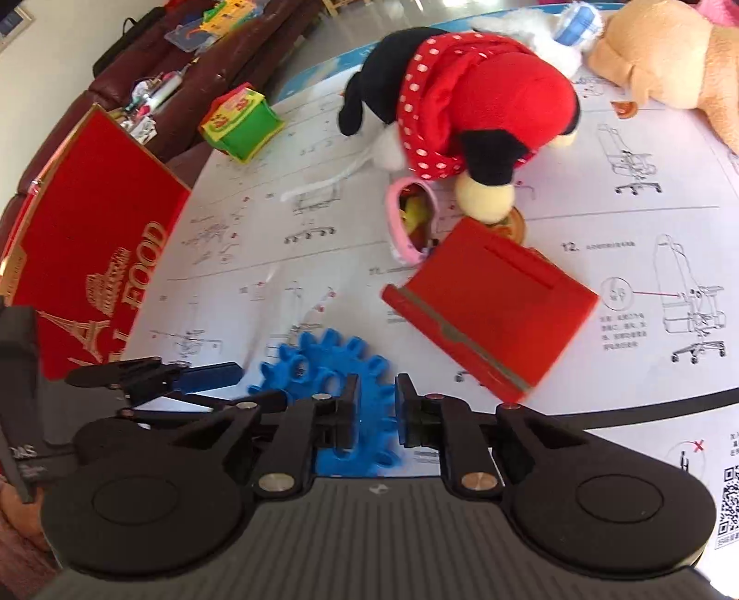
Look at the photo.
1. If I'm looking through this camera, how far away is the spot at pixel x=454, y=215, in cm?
It's roughly 23.8 centimetres from the lens.
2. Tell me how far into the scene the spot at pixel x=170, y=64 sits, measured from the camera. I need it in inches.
Estimated at 56.1 inches.
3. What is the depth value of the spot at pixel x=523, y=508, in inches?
Maybe 1.8 inches.
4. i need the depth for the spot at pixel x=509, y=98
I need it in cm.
15.1 centimetres or so.
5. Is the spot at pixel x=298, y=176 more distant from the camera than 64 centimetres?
No.
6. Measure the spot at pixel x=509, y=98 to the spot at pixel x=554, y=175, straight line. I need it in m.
roughly 0.089 metres
